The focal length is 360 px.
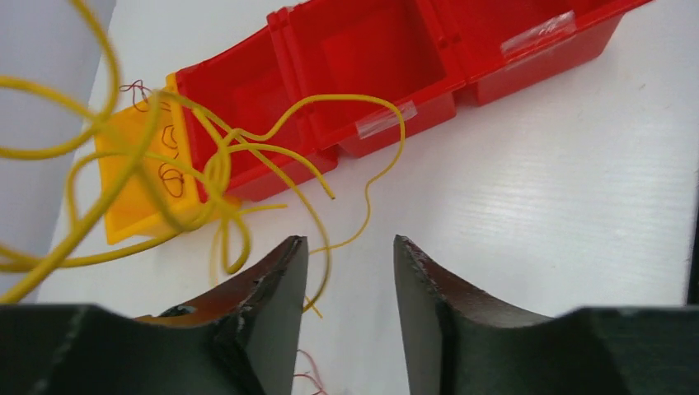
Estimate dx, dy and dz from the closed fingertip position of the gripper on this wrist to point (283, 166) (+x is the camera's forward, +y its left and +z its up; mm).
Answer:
(175, 63, 49)

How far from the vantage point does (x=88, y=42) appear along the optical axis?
0.519 m

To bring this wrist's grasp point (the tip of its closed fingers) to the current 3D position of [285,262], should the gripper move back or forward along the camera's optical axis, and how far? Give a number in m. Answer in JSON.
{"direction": "back", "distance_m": 0.039}

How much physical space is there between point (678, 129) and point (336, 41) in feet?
1.008

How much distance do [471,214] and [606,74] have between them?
0.156 metres

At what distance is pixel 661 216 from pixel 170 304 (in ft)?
1.567

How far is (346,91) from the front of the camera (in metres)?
0.363

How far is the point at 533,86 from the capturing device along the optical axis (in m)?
0.305

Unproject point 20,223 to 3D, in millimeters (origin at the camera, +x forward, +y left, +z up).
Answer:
(487, 462, -32)

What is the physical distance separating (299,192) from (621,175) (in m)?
0.278

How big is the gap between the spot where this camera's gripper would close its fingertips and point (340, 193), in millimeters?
206

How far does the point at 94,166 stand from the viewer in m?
0.491

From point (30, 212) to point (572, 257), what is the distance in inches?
26.01

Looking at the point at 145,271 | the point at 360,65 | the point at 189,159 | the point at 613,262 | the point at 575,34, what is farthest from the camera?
the point at 145,271

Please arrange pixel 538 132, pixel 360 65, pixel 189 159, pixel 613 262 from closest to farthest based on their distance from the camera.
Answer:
1. pixel 613 262
2. pixel 538 132
3. pixel 189 159
4. pixel 360 65

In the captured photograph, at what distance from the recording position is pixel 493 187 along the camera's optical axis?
12.01 inches

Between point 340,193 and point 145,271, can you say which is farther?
point 145,271

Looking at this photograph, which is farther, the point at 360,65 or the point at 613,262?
the point at 360,65

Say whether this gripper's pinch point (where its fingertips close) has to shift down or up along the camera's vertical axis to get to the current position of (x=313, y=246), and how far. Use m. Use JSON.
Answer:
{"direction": "down", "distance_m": 0.027}

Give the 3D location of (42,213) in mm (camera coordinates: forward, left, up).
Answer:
(505, 447, -19)

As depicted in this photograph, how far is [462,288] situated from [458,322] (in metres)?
0.029

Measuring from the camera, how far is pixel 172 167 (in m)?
0.421

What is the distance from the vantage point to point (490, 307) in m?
0.077

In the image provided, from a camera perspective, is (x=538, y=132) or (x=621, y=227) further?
(x=538, y=132)

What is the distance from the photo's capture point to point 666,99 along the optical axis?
0.270 meters

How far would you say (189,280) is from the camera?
40.5 centimetres

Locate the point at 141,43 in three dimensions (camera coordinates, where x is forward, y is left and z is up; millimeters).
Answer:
(493, 297, 219)
